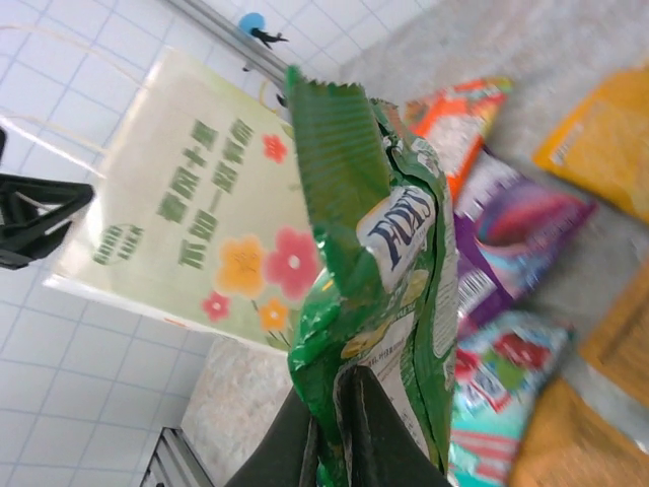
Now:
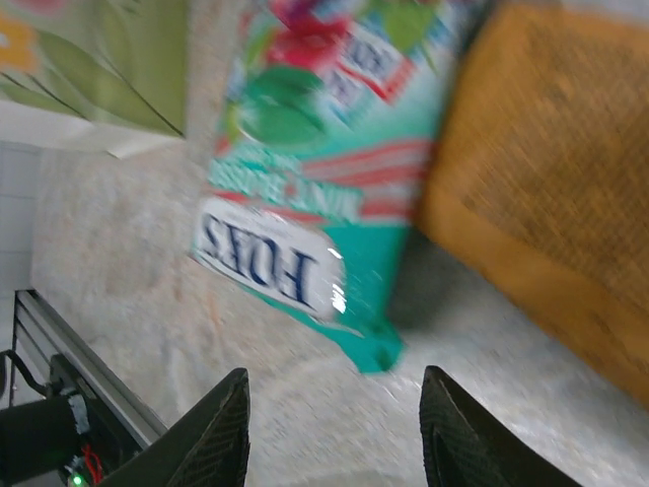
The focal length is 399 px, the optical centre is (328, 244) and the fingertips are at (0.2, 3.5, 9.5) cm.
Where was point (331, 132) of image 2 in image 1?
[463, 416]
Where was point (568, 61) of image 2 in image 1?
[585, 429]
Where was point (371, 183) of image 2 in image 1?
[484, 455]
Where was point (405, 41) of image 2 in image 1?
[507, 384]
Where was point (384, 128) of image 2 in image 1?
[493, 425]
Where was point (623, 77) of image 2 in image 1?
[609, 449]
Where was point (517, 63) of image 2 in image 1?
[564, 417]
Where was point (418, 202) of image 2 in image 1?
[509, 474]
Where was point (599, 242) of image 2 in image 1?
out of view
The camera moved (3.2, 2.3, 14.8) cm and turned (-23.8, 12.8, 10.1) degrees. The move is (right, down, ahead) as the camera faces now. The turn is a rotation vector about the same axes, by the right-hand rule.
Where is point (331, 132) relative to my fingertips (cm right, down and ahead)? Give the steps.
Match in image 1: (463, 416)
Lens distortion: small
Corrected for the turn = (463, 416) rotated by (23.8, -12.8, -10.1) degrees = (373, 222)
Shift in y = 222 - 132 = 90 px
Pixels from centre = 222 - 244 = -22 px
Depth = (focal length * move down - pixels from centre * move ahead) / shift = (399 * 2.3 - (-22) * 14.8) / 90 = (917.7 - (-325.6)) / 90 = 1243.3 / 90 = 13.8 cm
Right of the camera = (x - centre x) * depth / focal length = (331 - 328) * 13.8 / 399 = 0.1 cm
Down from the camera = (y - centre y) * depth / focal length = (132 - 244) * 13.8 / 399 = -3.9 cm
Offset = (right, down, depth) - fingertips = (0.1, -3.9, 13.8) - (0.2, 3.5, 9.5) = (-0.1, -7.4, 4.3) cm
Between the fingers? no
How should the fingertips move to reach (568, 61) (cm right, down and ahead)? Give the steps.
Match in image 1: (585, 429)
Lens distortion: small
Corrected for the turn = (585, 429) rotated by (23.8, -12.8, -10.1) degrees = (470, 211)
Shift in y = 211 - 61 = 150 px
Pixels from centre = 211 - 244 = -33 px
Depth = (focal length * move down - pixels from centre * move ahead) / shift = (399 * 2.3 - (-33) * 14.8) / 150 = (917.7 - (-488.4)) / 150 = 1406.1 / 150 = 9.4 cm
Right of the camera ≈ 5.8 cm
Down from the camera ≈ -4.4 cm
Offset = (right, down, depth) - fingertips = (5.8, -4.4, 9.4) - (0.2, 3.5, 9.5) = (5.6, -7.9, -0.1) cm
Between the fingers? no
